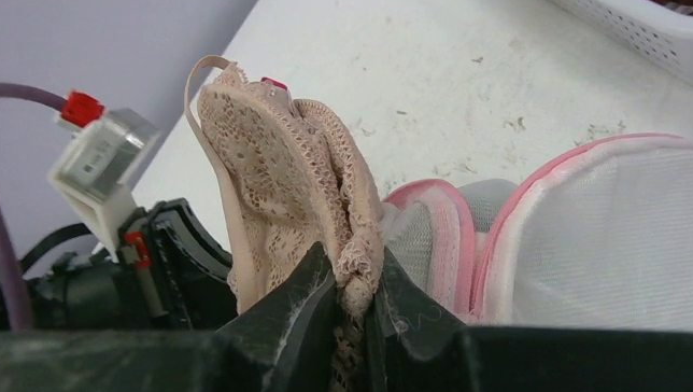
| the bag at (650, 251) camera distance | 19.0 cm. |
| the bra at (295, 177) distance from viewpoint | 13.4 cm. |
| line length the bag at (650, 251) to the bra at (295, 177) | 15.5 cm. |
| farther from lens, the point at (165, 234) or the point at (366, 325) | The point at (165, 234). |
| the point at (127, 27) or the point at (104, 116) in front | The point at (104, 116). |
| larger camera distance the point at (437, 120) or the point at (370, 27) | The point at (370, 27). |
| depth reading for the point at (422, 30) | 52.8 cm. |
